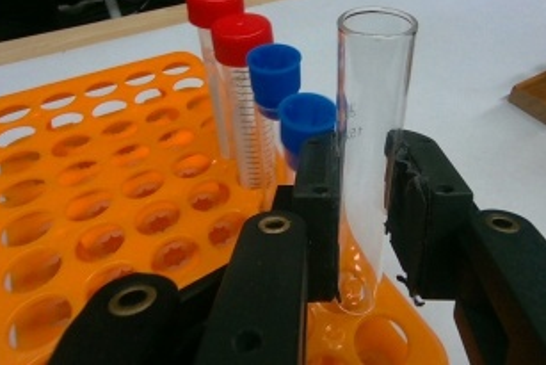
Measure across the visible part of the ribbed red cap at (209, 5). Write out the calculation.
Real span ≈ 2.0 cm
Opposite edges: (187, 5), (242, 5)
Apparent span = 242 − 187 = 55 px
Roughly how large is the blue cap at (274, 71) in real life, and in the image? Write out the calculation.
Real span ≈ 2.3 cm
Opposite edges: (274, 43), (274, 118)
Apparent span = 118 − 43 = 75 px
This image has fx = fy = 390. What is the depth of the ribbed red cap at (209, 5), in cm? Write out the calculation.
Depth = focal length × real span / apparent span = 390 × 2.0 / 55 = 14.2 cm
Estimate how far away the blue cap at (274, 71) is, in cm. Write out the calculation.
Depth = focal length × real span / apparent span = 390 × 2.3 / 75 = 12.0 cm
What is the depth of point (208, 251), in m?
0.149
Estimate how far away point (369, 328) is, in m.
0.132
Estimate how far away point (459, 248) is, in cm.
7.2
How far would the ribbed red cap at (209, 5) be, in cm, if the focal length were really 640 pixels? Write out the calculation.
Depth = focal length × real span / apparent span = 640 × 2.0 / 55 = 23.3 cm
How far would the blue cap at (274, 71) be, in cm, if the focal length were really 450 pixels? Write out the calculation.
Depth = focal length × real span / apparent span = 450 × 2.3 / 75 = 13.8 cm
